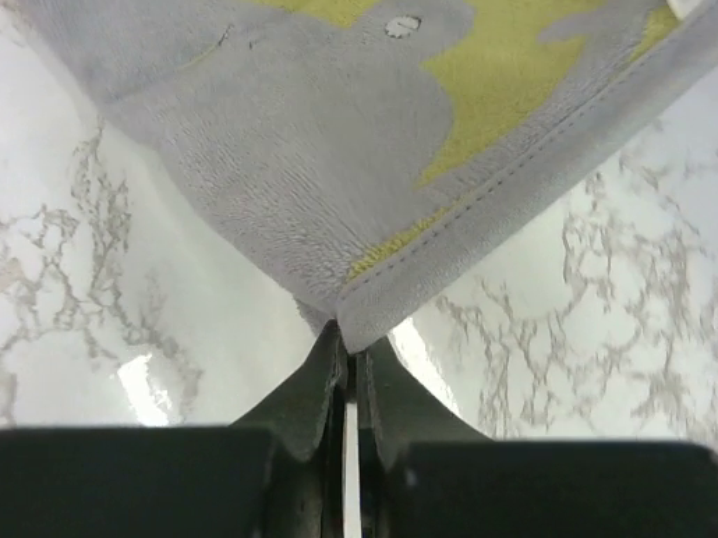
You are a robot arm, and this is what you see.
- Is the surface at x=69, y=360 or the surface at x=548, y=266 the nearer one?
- the surface at x=69, y=360
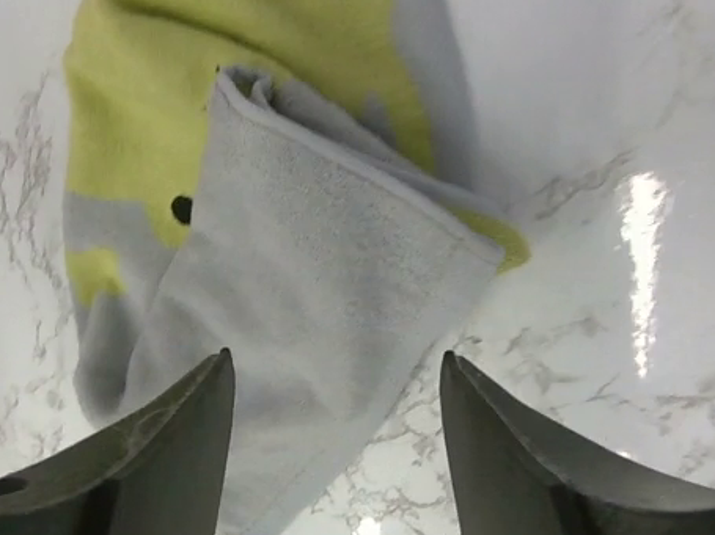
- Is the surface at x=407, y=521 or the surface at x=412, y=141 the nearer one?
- the surface at x=412, y=141
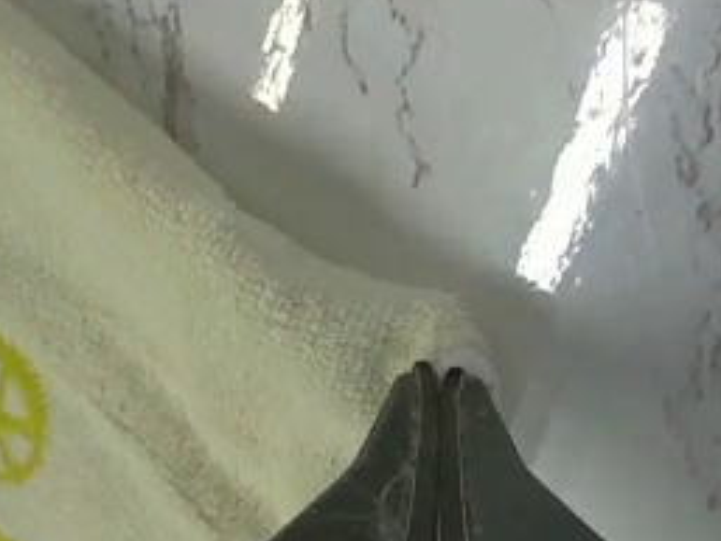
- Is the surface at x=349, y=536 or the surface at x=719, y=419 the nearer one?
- the surface at x=349, y=536
